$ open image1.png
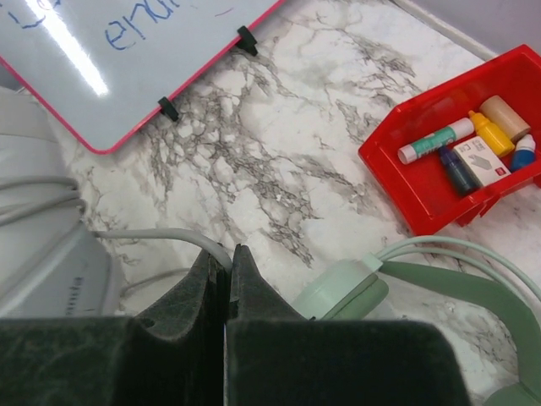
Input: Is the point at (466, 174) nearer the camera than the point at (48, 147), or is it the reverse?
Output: the point at (48, 147)
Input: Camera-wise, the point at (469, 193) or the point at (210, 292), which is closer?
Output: the point at (210, 292)
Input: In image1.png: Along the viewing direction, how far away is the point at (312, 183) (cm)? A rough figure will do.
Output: 44 cm
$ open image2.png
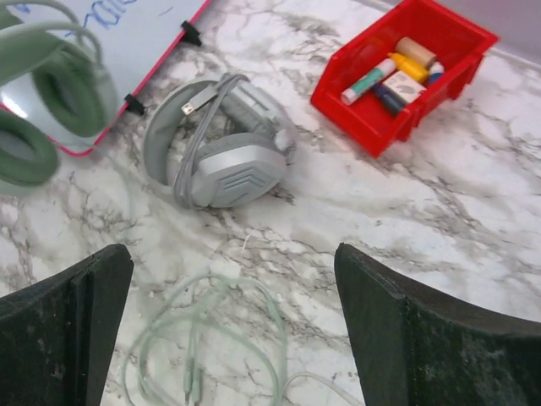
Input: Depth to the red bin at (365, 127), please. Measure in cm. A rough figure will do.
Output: 45 cm
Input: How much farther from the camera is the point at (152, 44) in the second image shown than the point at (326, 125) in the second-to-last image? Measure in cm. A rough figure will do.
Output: 8 cm
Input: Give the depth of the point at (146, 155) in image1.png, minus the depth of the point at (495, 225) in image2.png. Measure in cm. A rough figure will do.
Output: 8 cm
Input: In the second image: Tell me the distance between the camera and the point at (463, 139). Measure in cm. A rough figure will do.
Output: 47 cm
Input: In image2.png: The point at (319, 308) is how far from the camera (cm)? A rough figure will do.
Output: 42 cm
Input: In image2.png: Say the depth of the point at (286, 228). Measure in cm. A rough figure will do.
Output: 46 cm
